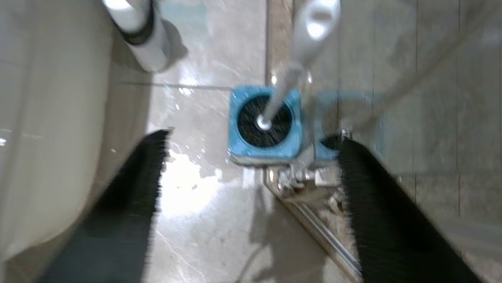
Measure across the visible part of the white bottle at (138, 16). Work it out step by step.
True size ~ 6.3 cm
Edge pixels: (117, 27), (155, 8)
Size in pixels = sqrt((155 - 117)**2 + (27 - 8)**2) = 42 px
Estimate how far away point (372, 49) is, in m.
0.644
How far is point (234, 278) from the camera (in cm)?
63.1
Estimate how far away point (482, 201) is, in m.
0.631
